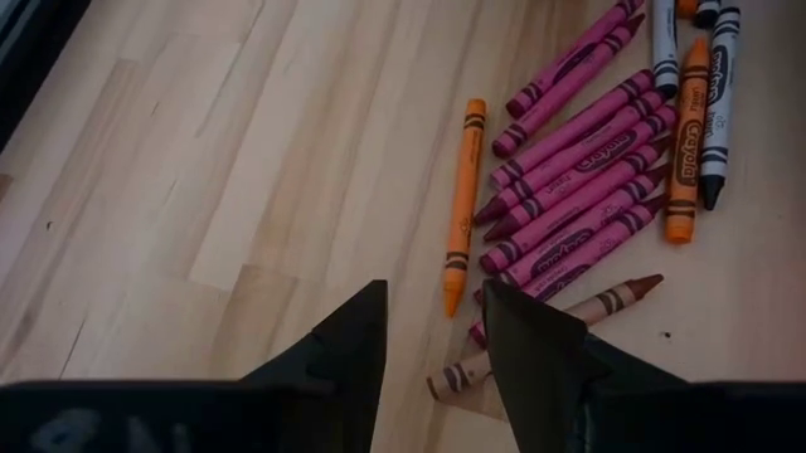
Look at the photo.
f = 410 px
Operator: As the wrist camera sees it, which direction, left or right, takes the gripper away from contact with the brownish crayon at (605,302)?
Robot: left
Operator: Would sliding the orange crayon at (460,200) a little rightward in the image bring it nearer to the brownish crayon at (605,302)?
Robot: yes
